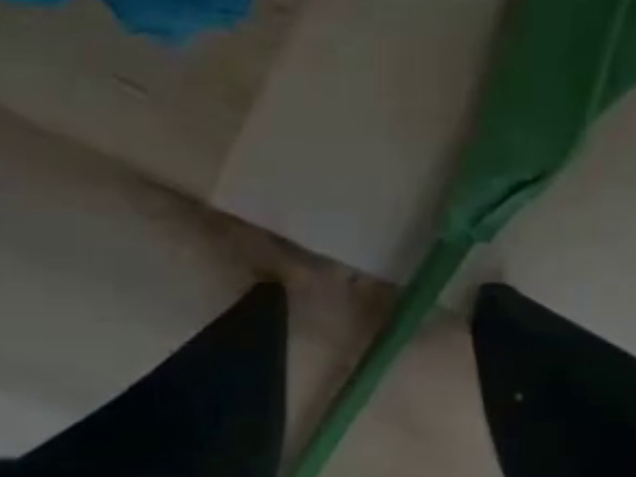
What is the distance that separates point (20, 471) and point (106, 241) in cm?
6.7

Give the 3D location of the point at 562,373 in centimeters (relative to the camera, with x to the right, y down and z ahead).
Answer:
(2.6, 1.4, 7.7)

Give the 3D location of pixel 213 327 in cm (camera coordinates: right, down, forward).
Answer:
(-1.3, 1.1, 8.7)

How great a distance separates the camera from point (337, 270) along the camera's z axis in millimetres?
103

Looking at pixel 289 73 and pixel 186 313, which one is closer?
pixel 289 73

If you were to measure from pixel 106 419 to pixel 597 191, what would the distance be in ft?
0.226

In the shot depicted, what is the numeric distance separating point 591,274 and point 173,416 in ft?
0.217

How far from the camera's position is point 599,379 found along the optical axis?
74 millimetres

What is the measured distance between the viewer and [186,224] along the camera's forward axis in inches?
3.90

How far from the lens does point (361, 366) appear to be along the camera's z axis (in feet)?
0.368

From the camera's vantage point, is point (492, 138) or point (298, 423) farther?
point (298, 423)

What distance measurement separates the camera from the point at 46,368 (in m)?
0.112

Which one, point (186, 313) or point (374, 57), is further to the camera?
point (186, 313)

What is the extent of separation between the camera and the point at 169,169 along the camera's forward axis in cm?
9.5

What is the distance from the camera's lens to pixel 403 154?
0.093 m

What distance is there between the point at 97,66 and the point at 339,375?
5.9 cm

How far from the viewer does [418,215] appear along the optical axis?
0.098 metres
